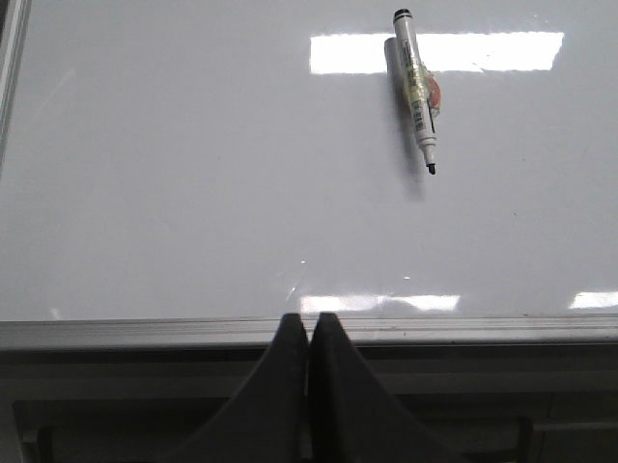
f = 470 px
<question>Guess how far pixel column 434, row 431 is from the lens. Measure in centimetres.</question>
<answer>40.5</answer>
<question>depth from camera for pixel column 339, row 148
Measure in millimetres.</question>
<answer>369</answer>
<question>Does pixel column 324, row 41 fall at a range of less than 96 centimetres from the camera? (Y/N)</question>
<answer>Y</answer>
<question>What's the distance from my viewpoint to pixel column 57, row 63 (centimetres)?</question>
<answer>37.2</answer>
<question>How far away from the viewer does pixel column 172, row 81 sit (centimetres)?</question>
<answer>37.5</answer>
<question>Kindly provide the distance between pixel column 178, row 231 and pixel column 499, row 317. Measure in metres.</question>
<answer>0.238</answer>
